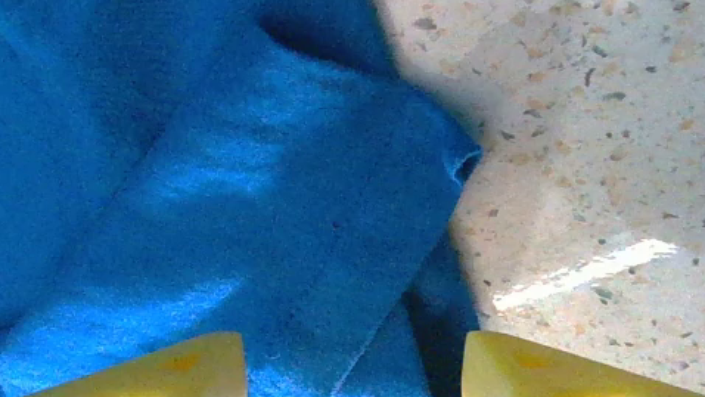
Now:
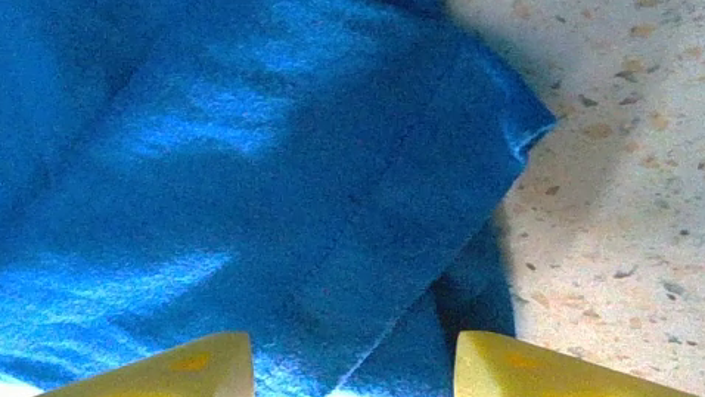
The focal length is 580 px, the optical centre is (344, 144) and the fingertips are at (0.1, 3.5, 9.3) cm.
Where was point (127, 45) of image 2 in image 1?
[157, 112]
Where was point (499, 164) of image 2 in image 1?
[443, 187]
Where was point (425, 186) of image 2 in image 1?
[389, 210]
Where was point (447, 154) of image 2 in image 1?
[404, 182]
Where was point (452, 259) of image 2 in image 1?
[416, 271]
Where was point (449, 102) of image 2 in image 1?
[401, 140]
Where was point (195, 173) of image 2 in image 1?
[210, 211]
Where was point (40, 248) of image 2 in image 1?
[85, 284]
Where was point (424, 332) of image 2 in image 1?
[399, 338]
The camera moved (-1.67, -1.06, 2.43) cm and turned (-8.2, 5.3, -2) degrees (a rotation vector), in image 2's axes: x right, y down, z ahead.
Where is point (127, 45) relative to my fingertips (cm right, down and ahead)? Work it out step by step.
In image 1: (157, 112)
Lens distortion: small
Without the rotation = (157, 112) rotated by (8.2, -5.3, 2) degrees = (94, 17)
Disparity in x = 94 - 127 = -33 px
Pixels from centre = 94 - 344 = -250 px
Depth = (focal length × move right - pixels from centre × move ahead) / disparity = (580 × (-1.67) - (-250) × 2.43) / (-33) = (-968.6 - (-607.5)) / (-33) = -361.1 / (-33) = 10.9 cm
Right of the camera = (x - centre x) × depth / focal length = (127 - 344) × 10.9 / 580 = -4.1 cm
Down from the camera = (y - centre y) × depth / focal length = (45 - 144) × 10.9 / 580 = -1.9 cm
Offset = (right, down, depth) - fingertips = (-4.1, -1.9, 10.9) - (0.1, 3.5, 9.3) = (-4.2, -5.4, 1.6) cm
Would closing now pinch that exact spot? no
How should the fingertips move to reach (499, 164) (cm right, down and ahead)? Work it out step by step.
In image 1: (443, 187)
Lens distortion: small
Without the rotation = (443, 187) rotated by (8.2, -5.3, 2) degrees = (388, 106)
Disparity in x = 388 - 499 = -111 px
Pixels from centre = 388 - 344 = 44 px
Depth = (focal length × move right - pixels from centre × move ahead) / disparity = (580 × (-1.67) - 44 × 2.43) / (-111) = (-968.6 - 106.92) / (-111) = -1075.52 / (-111) = 9.7 cm
Right of the camera = (x - centre x) × depth / focal length = (499 - 344) × 9.7 / 580 = 2.6 cm
Down from the camera = (y - centre y) × depth / focal length = (164 - 144) × 9.7 / 580 = 0.3 cm
Offset = (right, down, depth) - fingertips = (2.6, 0.3, 9.7) - (0.1, 3.5, 9.3) = (2.5, -3.2, 0.4) cm
Would closing now pinch that exact spot? no
